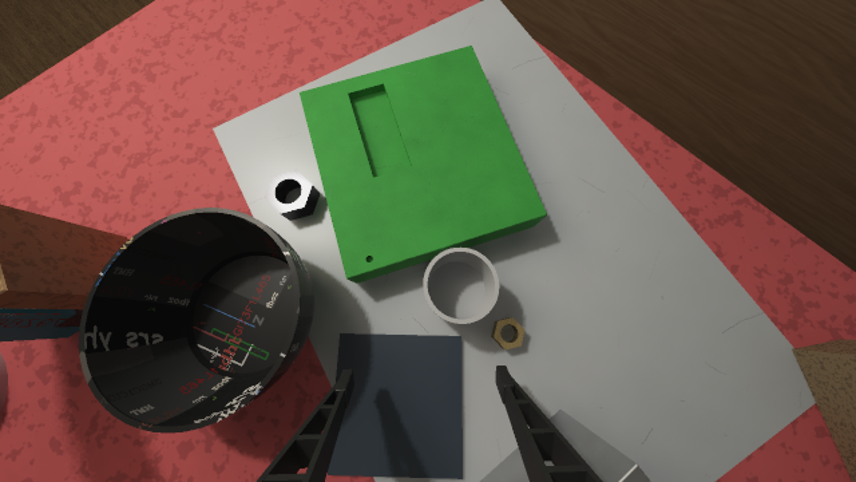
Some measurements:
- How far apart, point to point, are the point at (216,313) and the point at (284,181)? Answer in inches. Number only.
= 4.3
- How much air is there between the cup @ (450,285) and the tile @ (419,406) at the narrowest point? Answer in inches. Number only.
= 0.4
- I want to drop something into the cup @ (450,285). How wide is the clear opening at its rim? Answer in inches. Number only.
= 1.6
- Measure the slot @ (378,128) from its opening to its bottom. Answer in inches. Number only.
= 0.3
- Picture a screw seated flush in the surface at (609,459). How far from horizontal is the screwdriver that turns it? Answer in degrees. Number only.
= 0
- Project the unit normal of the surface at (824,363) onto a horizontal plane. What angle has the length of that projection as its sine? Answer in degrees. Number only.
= 90
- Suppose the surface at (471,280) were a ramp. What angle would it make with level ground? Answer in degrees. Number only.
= 0
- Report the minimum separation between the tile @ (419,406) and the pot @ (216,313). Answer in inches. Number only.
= 0.8
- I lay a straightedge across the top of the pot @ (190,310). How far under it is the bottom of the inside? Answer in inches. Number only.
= 2.2
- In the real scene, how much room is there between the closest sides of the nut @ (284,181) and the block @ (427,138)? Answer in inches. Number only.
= 0.4
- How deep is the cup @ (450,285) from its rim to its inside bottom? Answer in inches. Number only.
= 1.3
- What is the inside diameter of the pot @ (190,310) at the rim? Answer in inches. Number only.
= 4.4
